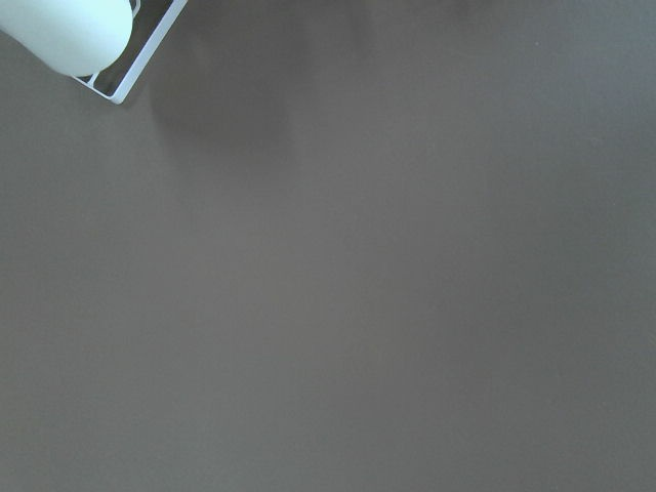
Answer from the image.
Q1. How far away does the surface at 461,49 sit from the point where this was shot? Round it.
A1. Approx. 39 centimetres

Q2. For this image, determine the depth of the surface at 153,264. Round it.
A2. Approx. 40 centimetres

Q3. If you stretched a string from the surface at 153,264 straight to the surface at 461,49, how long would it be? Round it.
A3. Approx. 31 centimetres

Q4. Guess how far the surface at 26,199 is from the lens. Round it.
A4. Approx. 42 centimetres

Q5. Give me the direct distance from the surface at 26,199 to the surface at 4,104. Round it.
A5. Approx. 9 centimetres

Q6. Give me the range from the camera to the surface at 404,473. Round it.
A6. Approx. 38 centimetres

